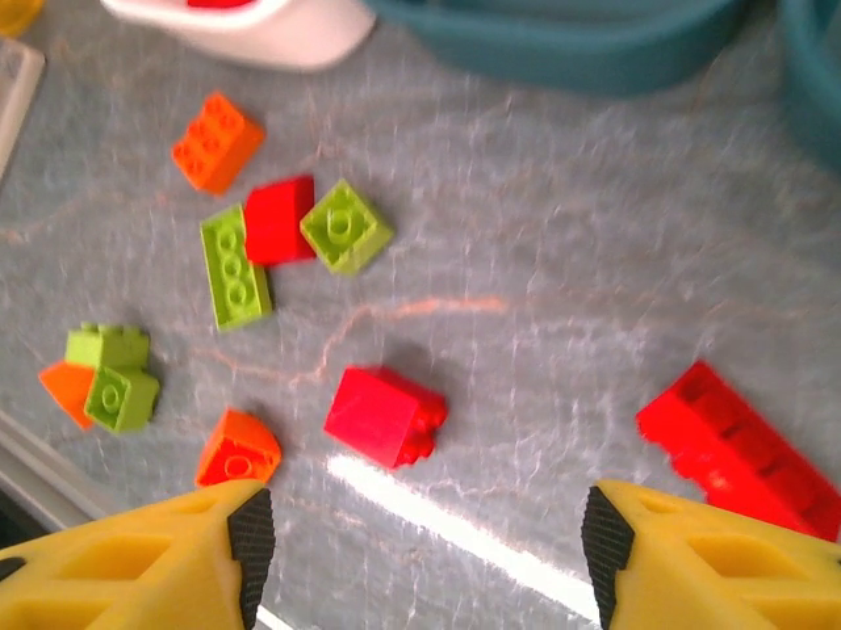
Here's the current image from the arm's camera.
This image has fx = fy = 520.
Lining my fingers up with the red oblong brick at x=736, y=446 takes a sideways move of 99 millimetres to the right.
To be level with the red oblong brick at x=736, y=446, the gripper must still advance 59 millimetres.
